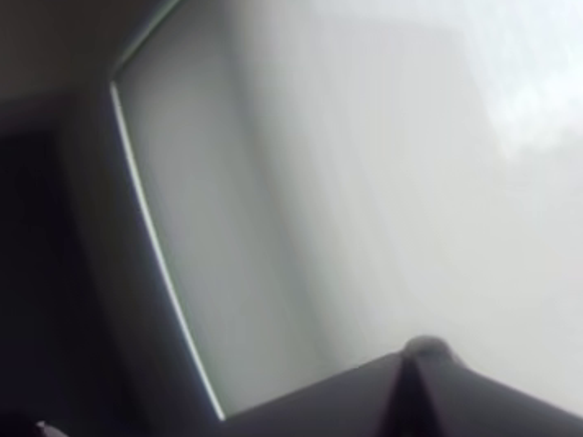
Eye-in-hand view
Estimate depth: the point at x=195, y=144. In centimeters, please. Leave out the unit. 120
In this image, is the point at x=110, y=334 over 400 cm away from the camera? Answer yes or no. no
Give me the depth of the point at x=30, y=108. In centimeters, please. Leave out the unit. 159
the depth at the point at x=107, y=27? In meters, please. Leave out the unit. 1.41
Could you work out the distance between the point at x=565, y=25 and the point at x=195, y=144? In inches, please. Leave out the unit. 32
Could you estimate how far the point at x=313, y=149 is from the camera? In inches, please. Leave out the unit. 37
